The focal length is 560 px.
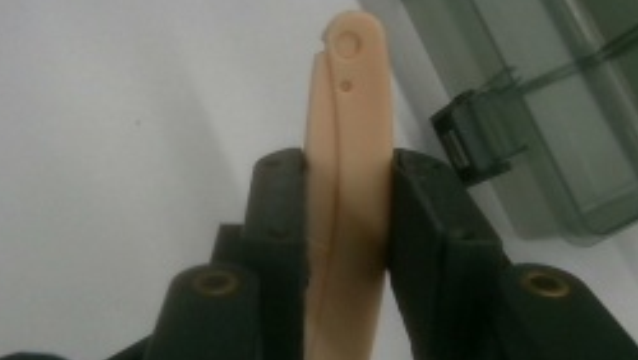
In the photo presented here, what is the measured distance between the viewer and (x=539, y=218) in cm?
16.7

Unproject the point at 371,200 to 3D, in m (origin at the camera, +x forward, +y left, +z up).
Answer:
(0.085, -0.008, -0.003)

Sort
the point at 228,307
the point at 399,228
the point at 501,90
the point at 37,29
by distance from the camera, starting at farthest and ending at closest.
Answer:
the point at 37,29 → the point at 501,90 → the point at 399,228 → the point at 228,307

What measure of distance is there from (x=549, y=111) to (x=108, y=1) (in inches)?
6.26

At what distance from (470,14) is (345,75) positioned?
0.306ft

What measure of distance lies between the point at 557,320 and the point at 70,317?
0.489ft

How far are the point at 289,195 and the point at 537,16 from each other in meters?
0.165

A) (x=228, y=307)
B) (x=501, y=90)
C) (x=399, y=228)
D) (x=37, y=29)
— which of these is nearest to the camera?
(x=228, y=307)

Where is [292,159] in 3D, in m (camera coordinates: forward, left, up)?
(0.088, 0.004, 0.003)

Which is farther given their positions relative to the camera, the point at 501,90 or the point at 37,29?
the point at 37,29

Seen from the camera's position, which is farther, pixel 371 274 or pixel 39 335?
pixel 39 335

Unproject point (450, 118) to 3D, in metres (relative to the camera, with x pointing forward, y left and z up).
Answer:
(0.178, -0.042, 0.020)

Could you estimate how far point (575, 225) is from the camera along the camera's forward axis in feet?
0.497

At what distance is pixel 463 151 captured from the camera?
18.2cm

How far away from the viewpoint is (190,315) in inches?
2.40

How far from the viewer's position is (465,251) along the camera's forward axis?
2.74 inches

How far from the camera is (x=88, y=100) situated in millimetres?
179

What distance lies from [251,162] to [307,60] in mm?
41

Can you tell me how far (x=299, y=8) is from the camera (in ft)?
0.637

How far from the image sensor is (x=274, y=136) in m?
0.185

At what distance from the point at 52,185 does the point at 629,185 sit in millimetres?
195

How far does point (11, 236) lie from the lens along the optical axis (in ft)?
0.554

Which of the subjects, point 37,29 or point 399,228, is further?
point 37,29
